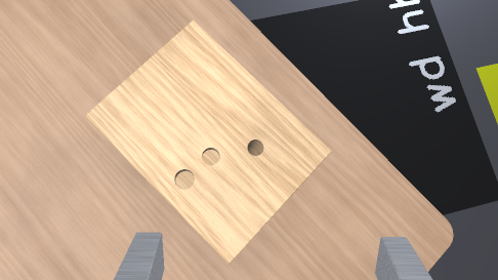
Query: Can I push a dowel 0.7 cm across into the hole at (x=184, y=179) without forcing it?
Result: Yes
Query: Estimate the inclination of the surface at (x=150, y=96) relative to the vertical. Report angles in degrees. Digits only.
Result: 90
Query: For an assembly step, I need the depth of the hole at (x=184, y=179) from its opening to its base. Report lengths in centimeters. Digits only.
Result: 1.0
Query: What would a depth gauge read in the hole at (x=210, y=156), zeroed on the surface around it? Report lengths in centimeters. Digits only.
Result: 0.8
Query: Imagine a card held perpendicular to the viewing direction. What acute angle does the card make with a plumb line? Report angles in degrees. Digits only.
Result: 79
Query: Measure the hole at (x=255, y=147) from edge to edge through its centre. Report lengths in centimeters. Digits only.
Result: 0.9
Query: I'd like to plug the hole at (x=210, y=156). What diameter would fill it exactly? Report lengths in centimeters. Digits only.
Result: 1.0
